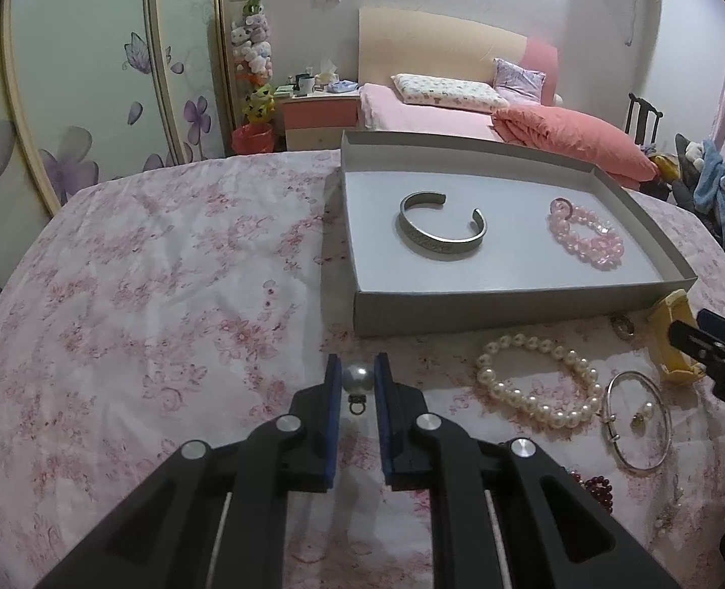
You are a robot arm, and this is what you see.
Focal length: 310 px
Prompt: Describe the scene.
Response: A gripper is over a table covered with a pink and white floral cloth, with a grey box and assorted jewelry on it. Behind the table is a bedroom with a pink bed, a bedside cabinet and sliding doors decorated with purple flowers.

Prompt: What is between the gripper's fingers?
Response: A round pearl-like bead with a small metal loop is between the gripper's fingers.

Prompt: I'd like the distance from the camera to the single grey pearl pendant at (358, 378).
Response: 11.5cm

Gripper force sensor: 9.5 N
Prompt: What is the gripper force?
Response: 9.5 N

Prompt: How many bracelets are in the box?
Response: There are two bracelets in the box.

